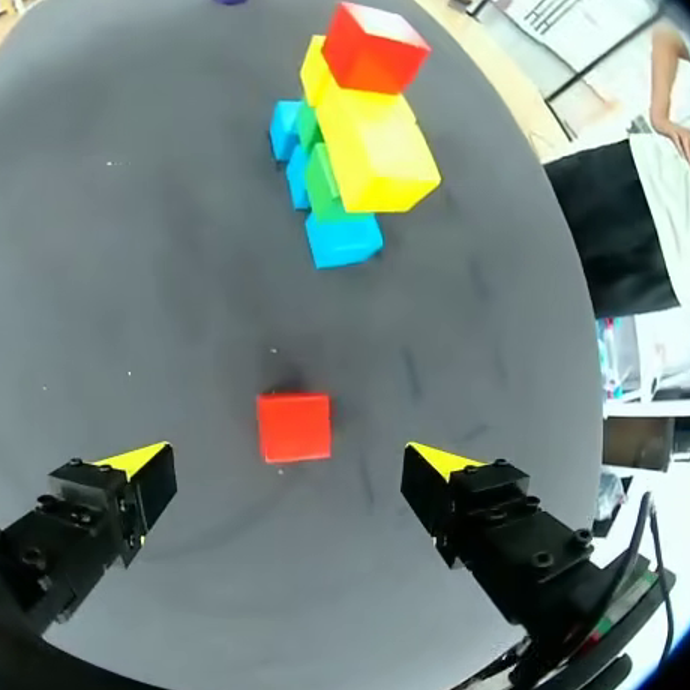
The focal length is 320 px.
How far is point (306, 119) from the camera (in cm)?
13.7
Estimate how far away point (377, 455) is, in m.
0.176
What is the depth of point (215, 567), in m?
0.147
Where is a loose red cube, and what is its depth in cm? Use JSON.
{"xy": [293, 429], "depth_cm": 13.7}
